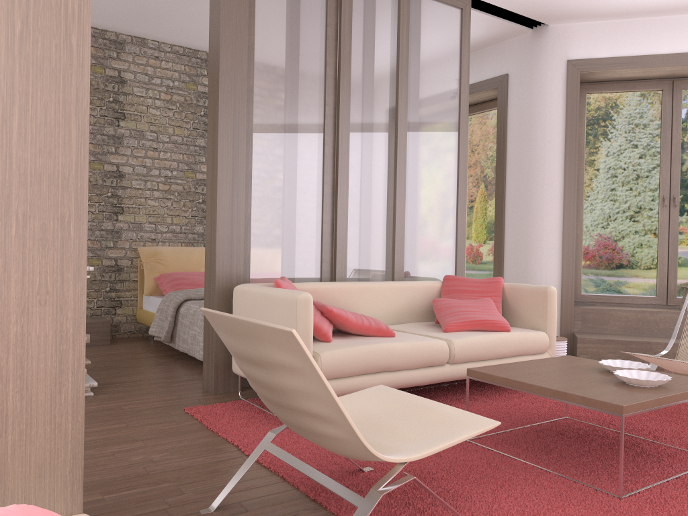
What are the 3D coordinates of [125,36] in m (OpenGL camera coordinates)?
(-2.33, 2.36, -6.34)

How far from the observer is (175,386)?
4.19 meters

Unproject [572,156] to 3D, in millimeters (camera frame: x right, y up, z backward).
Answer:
(2216, 979, -5770)

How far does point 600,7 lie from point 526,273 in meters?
2.56

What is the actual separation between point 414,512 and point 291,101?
3092 millimetres

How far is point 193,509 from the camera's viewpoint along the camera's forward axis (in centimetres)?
223

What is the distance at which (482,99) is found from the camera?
685 cm

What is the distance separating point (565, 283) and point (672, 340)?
1.75 m

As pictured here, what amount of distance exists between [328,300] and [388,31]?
2.27 m

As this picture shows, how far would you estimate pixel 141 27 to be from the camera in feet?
20.2

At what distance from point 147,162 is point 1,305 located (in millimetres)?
5937

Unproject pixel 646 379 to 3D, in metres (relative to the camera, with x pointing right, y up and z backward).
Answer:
(1.35, -0.55, -2.67)

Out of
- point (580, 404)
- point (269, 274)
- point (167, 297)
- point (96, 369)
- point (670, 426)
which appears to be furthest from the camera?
point (167, 297)

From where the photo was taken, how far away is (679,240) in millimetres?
5879

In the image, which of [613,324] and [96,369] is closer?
[96,369]

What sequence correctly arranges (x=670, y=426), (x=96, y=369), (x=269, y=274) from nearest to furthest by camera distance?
(x=670, y=426), (x=269, y=274), (x=96, y=369)

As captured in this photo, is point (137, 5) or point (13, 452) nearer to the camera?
point (13, 452)

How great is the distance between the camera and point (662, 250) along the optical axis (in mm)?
5906

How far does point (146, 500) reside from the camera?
229cm

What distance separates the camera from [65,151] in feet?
3.17

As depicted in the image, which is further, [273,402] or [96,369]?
[96,369]

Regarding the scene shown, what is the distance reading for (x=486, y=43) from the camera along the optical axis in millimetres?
6394

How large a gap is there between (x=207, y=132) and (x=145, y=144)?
2706 mm
